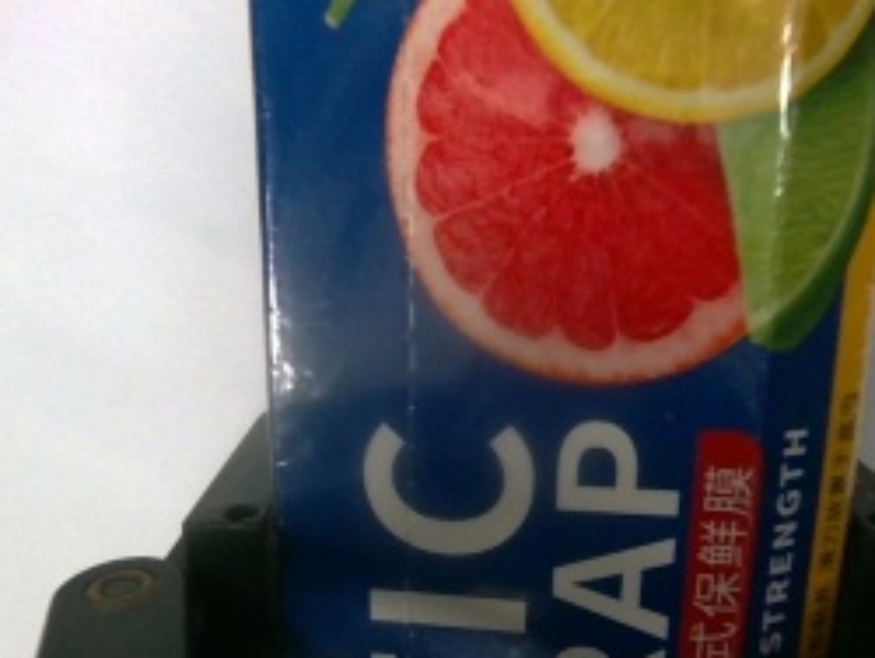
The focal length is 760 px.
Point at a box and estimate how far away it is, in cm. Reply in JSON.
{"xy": [579, 183], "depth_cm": 6.1}
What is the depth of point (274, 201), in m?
0.066
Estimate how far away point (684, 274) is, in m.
0.062
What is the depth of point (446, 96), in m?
0.061
